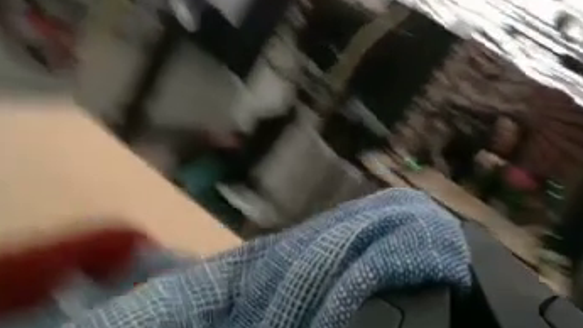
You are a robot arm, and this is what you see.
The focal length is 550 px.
| camera-to-spot at (553, 218) distance | 337.0 centimetres |
| farther-by the spot at (485, 112) vs the spot at (377, 303) | 351.5 centimetres |
| the spot at (514, 300) depth from viewpoint | 6.8 centimetres |
| proximity winner the spot at (570, 320) vs the spot at (0, 279) | The spot at (570, 320) |
| the spot at (95, 249) depth (from camera) | 84.5 centimetres |
| point-to-point distance the spot at (514, 300)–the spot at (377, 303) | 1.8 centimetres |
